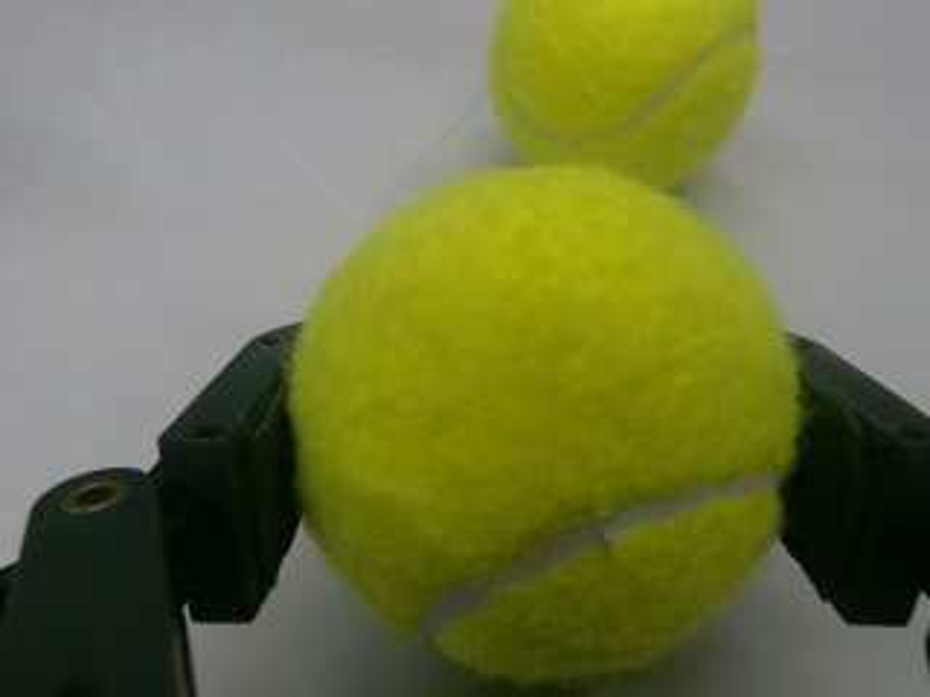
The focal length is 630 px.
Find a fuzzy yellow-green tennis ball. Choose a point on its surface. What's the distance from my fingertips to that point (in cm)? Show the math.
Where the fingertips would meet: at (525, 385), depth ≈ 11.2 cm
Fuzzy yellow-green tennis ball: at (620, 74), depth ≈ 13.3 cm
Ahead = object depth - fingertip depth = 13.3 - 11.2 = 2.1 cm
Right of the fingertips ≈ 2.2 cm
Down from the fingertips ≈ -6.4 cm
Total distance = sqrt(ahead^2 + right^2 + down^2) = sqrt(2.1^2 + 2.2^2 + (-6.4)^2) = 7.1 cm
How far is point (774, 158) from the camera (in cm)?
19.2
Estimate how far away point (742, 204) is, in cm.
17.9
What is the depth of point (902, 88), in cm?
21.3
